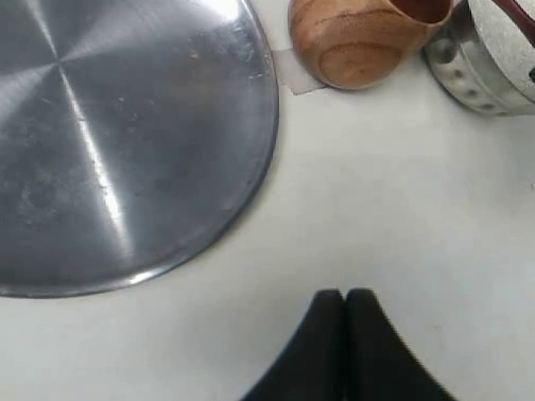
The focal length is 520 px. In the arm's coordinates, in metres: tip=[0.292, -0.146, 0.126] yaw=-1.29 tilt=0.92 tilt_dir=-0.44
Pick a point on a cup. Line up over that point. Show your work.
Cup: pixel (362, 15)
Spot straight below the gripper: (130, 335)
Gap right in the picture: about 0.076 m
Gap up in the picture: about 0.156 m
Picture right, in the arm's axes = (cos(yaw), sin(yaw)) = (cos(-1.29), sin(-1.29)) = (0.277, -0.961)
Picture up, in the arm's axes = (-sin(yaw), cos(yaw)) = (0.961, 0.277)
Move = gap right * picture right + gap up * picture up = 0.076 * (0.277, -0.961) + 0.156 * (0.961, 0.277) = (0.171, -0.030) m
Goal = tip + move = (0.292, -0.146) + (0.171, -0.030) = (0.463, -0.176) m
Length of the move = sqrt(0.171^2 + (-0.030)^2) = 0.174 m
Lined up to begin with (within 0.02 m)? 0.174 >= 0.02, so no
